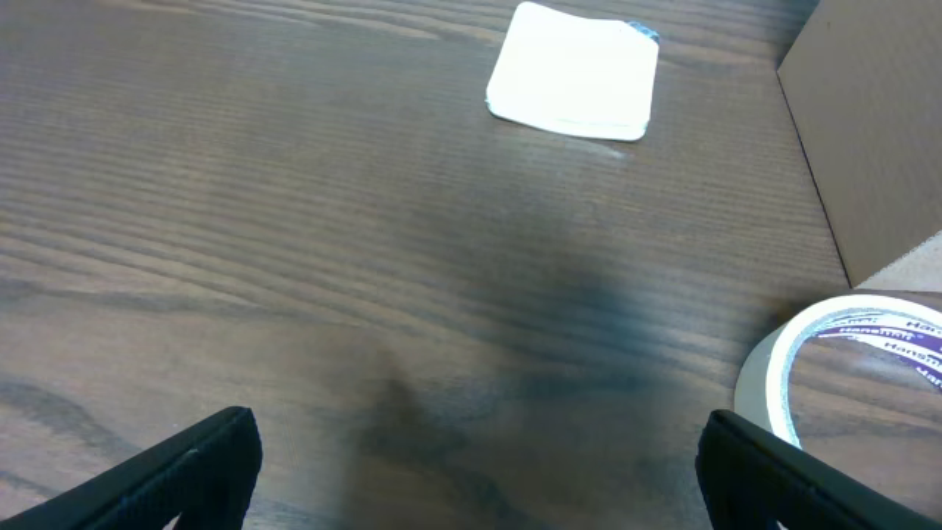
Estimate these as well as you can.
After a vertical flip (top swapped with bottom), which half of the image would the part of the box at x=861, y=66 be in, right or left?
=> Right
Would lifting the white tape roll at x=880, y=321 straight up in the picture leave it on the left side of the image?
=> No
